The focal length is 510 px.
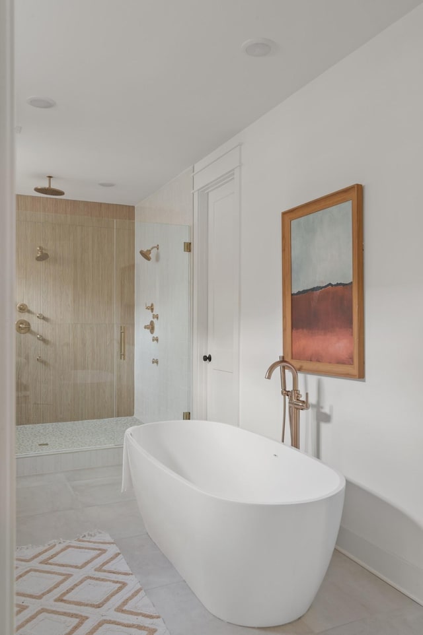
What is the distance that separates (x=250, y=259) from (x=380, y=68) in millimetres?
1501

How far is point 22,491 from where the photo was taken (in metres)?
3.63

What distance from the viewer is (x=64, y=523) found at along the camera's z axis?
9.96ft

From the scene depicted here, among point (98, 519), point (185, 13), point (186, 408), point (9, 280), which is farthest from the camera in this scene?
point (186, 408)

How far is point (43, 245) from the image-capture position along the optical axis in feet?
13.6

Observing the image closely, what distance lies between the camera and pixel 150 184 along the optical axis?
5016mm

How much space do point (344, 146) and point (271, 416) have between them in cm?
171

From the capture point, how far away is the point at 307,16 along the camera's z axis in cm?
232

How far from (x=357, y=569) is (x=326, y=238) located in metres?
1.70

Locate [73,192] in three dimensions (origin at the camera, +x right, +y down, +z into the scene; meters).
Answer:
(-1.44, -1.30, 5.28)

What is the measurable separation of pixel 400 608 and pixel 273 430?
1318 mm

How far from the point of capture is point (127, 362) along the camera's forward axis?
14.6 feet

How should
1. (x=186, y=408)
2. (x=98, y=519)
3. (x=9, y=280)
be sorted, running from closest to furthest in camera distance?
(x=9, y=280) < (x=98, y=519) < (x=186, y=408)

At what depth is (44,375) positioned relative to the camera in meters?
4.13

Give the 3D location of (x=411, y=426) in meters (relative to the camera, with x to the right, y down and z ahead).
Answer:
(0.88, 0.48, 2.25)

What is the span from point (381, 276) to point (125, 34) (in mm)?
1708

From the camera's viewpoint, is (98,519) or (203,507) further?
(98,519)

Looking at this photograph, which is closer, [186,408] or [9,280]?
[9,280]

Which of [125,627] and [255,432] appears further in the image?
[255,432]

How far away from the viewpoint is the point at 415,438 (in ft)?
7.31

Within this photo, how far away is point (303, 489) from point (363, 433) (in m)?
0.41

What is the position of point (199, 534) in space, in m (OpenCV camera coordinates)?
(-0.05, 0.87, 2.04)

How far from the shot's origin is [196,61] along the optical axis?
2723 millimetres
